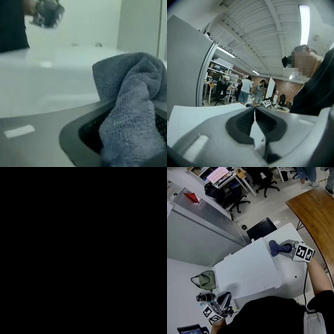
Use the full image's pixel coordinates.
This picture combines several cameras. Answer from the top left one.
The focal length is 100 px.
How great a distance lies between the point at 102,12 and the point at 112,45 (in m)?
0.350

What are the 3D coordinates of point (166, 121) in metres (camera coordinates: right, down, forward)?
(0.054, 0.033, 0.058)

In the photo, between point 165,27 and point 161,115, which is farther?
point 165,27

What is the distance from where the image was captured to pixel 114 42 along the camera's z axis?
930 millimetres

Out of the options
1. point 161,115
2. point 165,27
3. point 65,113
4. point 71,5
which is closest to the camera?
point 161,115

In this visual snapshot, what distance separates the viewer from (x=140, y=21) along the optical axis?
1.666 feet

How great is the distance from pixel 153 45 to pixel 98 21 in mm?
643

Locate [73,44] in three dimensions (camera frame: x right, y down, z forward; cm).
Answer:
(-10.8, -35.3, 96.9)

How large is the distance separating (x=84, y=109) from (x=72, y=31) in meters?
0.975

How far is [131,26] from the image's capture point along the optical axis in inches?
24.57

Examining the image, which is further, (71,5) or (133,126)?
(71,5)

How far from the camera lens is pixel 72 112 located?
9.3cm

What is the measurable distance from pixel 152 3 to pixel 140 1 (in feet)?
0.439

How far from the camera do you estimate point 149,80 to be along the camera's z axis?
0.259 ft

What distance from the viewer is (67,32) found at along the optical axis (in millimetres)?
931

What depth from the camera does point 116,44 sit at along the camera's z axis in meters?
0.932

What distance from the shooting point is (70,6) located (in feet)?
2.768
